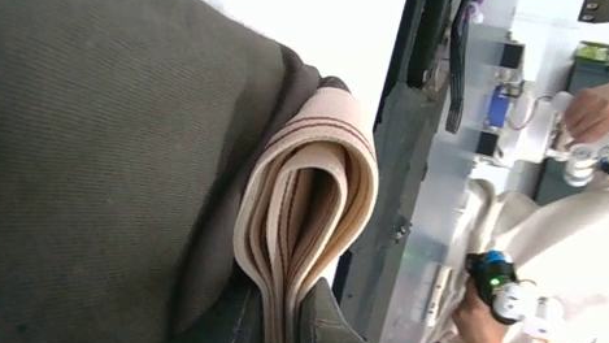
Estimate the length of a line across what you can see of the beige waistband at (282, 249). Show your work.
Actual size ≈ 2.2 cm
Opposite edges: (232, 233), (330, 264)
Size in the image = √((330 - 232)² + (264 - 233)²) = 103 px
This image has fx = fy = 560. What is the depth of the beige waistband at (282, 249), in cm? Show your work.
Distance from the camera = focal length · actual size / size in the image = 560 · 2.2 / 103 = 12.0 cm
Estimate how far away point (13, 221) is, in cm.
7.8
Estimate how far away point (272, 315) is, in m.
0.12
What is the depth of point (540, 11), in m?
2.00
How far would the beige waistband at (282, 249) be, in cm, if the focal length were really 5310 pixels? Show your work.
Distance from the camera = focal length · actual size / size in the image = 5310 · 2.2 / 103 = 113.4 cm
